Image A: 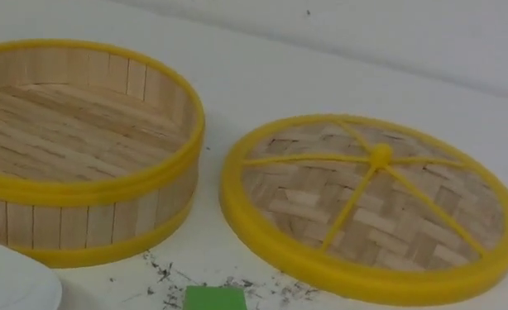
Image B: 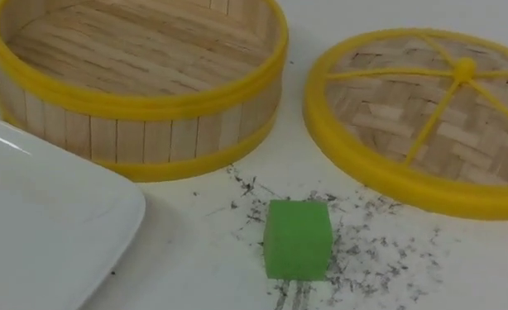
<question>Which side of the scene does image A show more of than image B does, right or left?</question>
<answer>right</answer>
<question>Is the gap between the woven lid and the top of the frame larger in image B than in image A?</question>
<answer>no</answer>
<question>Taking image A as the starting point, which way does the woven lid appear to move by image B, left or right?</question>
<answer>right</answer>
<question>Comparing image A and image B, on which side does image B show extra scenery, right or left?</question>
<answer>left</answer>
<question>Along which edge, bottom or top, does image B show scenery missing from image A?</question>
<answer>bottom</answer>
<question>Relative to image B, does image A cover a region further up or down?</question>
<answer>up</answer>
